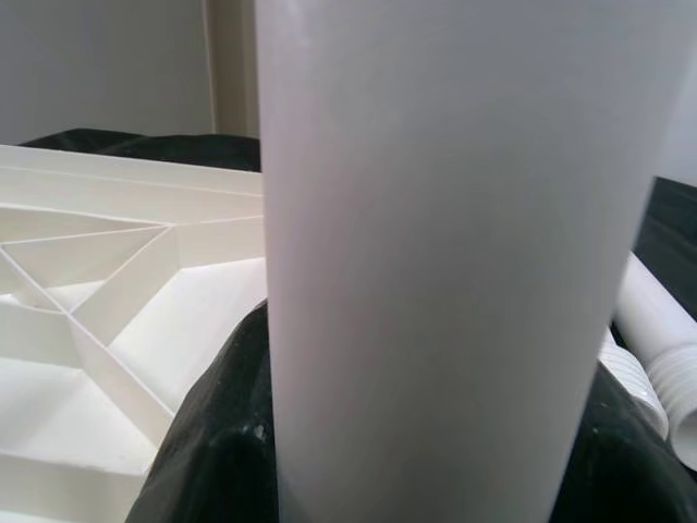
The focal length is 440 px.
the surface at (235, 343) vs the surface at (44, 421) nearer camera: surface at (235, 343)
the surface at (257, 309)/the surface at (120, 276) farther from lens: surface at (120, 276)
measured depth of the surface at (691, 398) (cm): 18.2
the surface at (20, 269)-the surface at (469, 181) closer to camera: surface at (469, 181)
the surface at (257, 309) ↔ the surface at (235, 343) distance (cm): 0.9
